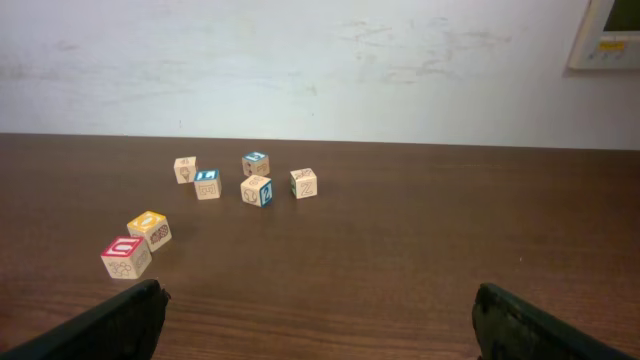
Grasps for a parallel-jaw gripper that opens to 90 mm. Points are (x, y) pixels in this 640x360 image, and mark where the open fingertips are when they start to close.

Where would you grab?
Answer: [[230, 197], [284, 193]]

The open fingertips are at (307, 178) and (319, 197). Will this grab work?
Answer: Yes

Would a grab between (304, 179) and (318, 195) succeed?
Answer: Yes

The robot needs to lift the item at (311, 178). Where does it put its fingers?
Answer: [[287, 194], [320, 185]]

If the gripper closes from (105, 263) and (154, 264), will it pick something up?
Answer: Yes

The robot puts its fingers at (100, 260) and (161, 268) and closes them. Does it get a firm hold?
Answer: Yes

